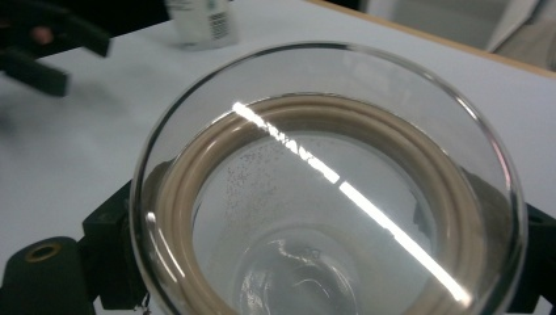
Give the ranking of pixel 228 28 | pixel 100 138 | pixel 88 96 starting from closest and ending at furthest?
pixel 100 138
pixel 88 96
pixel 228 28

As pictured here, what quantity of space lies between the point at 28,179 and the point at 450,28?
179.8 centimetres

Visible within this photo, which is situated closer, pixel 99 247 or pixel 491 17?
pixel 99 247

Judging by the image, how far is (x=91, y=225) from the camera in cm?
6.6

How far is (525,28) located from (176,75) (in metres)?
2.349

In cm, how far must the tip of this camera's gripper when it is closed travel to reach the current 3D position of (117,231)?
6.6

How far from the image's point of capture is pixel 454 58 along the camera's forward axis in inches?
13.96

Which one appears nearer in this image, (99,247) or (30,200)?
(99,247)

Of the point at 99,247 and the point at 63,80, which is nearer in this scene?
the point at 99,247

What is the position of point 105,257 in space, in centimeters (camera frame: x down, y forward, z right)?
(2.4, 6.7, -4.1)

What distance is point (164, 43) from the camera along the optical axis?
0.406m

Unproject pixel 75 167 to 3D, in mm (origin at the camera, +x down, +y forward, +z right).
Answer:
(9, 248, -177)

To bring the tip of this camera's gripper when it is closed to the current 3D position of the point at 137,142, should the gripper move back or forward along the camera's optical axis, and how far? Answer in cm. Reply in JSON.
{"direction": "forward", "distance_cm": 15.5}

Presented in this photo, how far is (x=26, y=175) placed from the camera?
0.243 meters

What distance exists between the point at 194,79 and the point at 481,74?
13.21 inches

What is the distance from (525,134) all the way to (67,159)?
41.4cm

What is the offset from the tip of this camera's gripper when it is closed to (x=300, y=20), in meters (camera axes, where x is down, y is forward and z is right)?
(-0.223, 0.338, 0.028)

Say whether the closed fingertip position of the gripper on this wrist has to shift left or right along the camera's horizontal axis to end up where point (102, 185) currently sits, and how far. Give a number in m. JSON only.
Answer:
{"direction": "left", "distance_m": 0.152}

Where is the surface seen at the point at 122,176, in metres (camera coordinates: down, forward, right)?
(0.016, 0.239, -0.130)

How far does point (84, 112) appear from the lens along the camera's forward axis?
0.992 ft

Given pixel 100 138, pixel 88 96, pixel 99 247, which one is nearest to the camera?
pixel 99 247

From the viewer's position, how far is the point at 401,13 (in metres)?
1.562

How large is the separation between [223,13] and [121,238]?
36.5 cm

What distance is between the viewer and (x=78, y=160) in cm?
25.4

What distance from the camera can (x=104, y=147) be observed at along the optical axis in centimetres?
26.4

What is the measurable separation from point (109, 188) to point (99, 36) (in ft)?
0.519

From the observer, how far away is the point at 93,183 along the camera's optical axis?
0.771 ft
